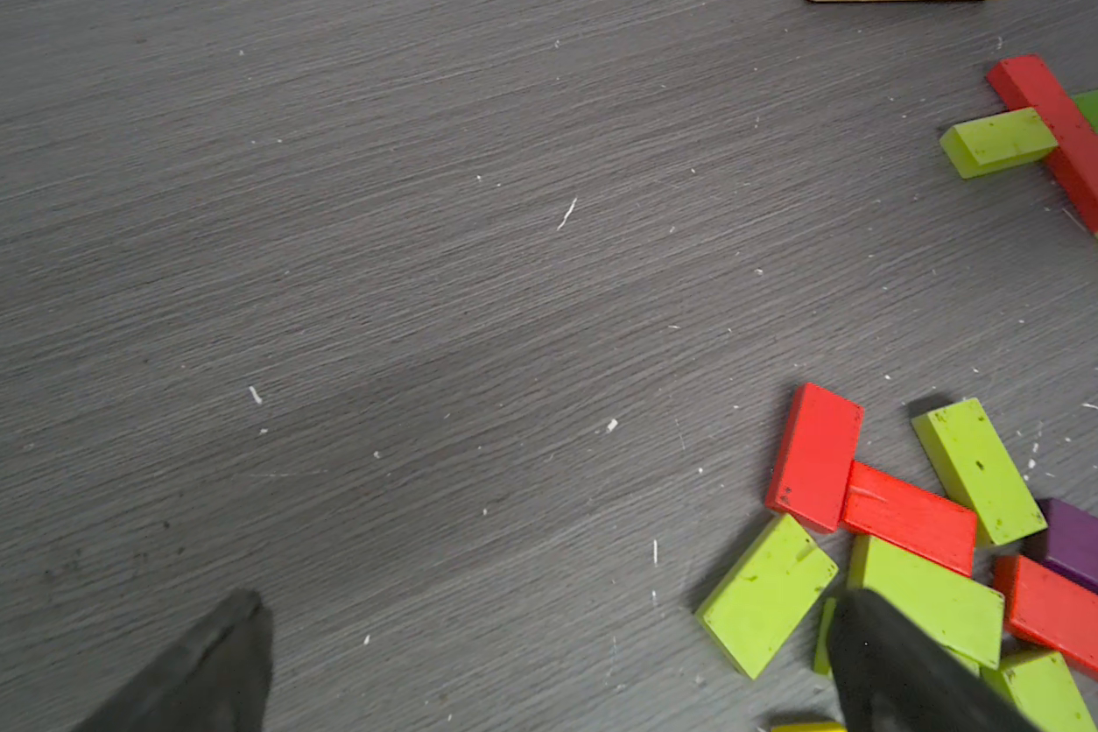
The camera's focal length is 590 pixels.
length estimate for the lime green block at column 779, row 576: 59 millimeters.
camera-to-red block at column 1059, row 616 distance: 250 millimeters.
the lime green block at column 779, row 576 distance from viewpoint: 253 millimeters.
